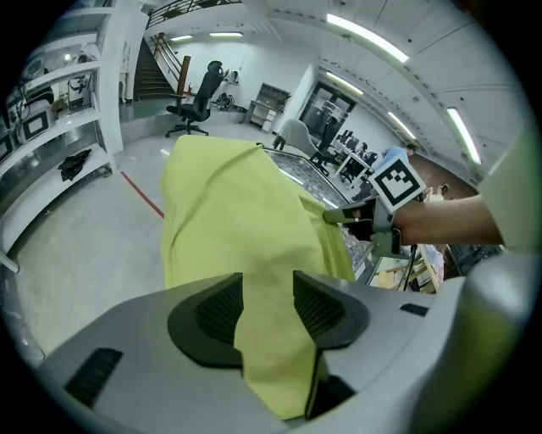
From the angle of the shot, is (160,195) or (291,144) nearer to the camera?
(160,195)

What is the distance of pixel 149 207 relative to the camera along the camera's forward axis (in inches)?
30.77

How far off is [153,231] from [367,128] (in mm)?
7193

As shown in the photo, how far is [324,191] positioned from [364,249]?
0.919 ft

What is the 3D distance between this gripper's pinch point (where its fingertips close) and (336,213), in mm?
194

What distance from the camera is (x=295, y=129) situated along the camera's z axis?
45.35 inches

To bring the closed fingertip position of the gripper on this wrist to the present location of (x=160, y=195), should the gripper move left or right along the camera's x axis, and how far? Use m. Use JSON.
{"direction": "left", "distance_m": 0.918}

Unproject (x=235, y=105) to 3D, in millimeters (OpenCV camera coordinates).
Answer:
(-1026, -3328, 3204)

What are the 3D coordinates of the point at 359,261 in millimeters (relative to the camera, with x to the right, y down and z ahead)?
(270, 144, 317)

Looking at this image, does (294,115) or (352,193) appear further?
(294,115)

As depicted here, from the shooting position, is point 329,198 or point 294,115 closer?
point 329,198

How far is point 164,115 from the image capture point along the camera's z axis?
1.342 meters

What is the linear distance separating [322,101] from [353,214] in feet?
22.091

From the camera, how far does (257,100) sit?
9.893 feet

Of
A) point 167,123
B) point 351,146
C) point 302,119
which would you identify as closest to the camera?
point 167,123

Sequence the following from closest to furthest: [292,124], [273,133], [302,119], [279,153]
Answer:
1. [279,153]
2. [292,124]
3. [273,133]
4. [302,119]

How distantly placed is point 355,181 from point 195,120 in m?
3.487

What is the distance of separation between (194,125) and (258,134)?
1.699 m

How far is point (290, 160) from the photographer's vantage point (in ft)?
1.917

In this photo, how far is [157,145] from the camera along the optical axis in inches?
49.46

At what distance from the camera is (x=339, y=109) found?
4227 mm

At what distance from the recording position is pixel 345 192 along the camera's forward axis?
8.712 feet

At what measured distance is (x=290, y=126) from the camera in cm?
111.7

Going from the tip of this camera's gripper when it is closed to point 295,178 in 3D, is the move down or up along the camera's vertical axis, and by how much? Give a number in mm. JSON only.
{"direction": "up", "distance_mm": 188}

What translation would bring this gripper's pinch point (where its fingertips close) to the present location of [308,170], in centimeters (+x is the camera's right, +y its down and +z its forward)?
(19.0, -26.0, 48.4)

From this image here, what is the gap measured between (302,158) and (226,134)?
2274 millimetres

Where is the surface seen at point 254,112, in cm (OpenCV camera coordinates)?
(-41.3, -303.8, 326.3)
